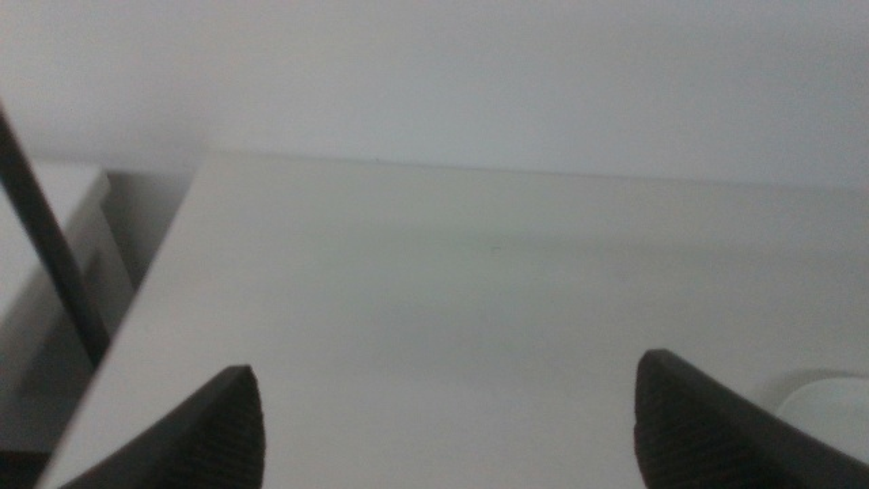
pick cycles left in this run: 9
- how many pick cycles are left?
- There are 9 pick cycles left.
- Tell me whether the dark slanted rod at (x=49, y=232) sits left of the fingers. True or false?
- True.
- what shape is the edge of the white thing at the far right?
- Its visible edge is curved, like part of a circle or oval.
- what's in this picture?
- A mostly bare pale tabletop against a light wall, with two dark gripper fingers at the bottom, a dark slanted bar on the left and part of a white rounded object on the right.
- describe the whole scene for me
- The camera looks over a pale, nearly empty flat surface that meets a plain light wall at the back. Two dark gripper fingers come in from the bottom, and a white rounded item is cut off at the right edge. On the left there's a dark slanted bar in front of another white surface, past a gap.
